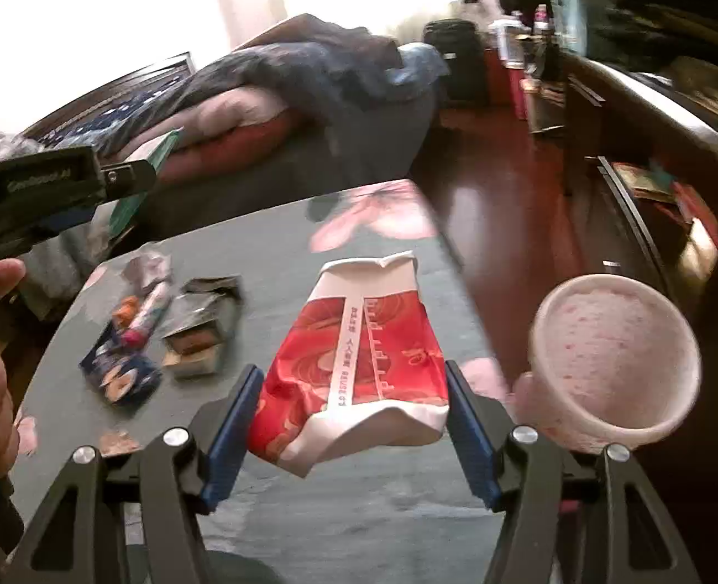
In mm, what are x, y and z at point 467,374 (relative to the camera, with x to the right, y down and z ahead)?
(74, 56, 219)

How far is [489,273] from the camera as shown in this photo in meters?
1.065

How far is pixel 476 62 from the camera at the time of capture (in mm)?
2069

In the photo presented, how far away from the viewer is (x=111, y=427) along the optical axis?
237 mm

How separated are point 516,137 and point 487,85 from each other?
2.486ft

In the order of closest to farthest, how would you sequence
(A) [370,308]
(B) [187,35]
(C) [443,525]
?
1. (A) [370,308]
2. (C) [443,525]
3. (B) [187,35]

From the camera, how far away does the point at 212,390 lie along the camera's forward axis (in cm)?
25.3

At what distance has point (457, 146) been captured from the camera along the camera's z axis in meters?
1.835

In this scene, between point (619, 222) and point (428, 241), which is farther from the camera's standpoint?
point (619, 222)

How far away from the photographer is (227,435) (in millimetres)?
75

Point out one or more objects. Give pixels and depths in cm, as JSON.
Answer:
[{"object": "pink tube", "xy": [147, 317], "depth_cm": 32.1}, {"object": "pink speckled trash bin", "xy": [611, 356], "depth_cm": 40.2}, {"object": "small cardboard box", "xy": [193, 353], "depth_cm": 26.2}, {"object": "blue snack wrapper", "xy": [121, 376], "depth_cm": 25.8}, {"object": "dark plastic wrapper", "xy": [204, 307], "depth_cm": 28.4}]

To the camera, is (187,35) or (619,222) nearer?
(619,222)

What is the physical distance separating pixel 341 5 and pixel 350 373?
3.317 m

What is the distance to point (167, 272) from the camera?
38.6 cm

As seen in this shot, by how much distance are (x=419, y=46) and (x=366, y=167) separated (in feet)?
3.667

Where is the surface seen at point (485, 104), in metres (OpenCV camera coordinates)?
(1.039, -1.510, 2.322)

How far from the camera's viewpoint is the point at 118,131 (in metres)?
0.712

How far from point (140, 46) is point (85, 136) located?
183.2 cm
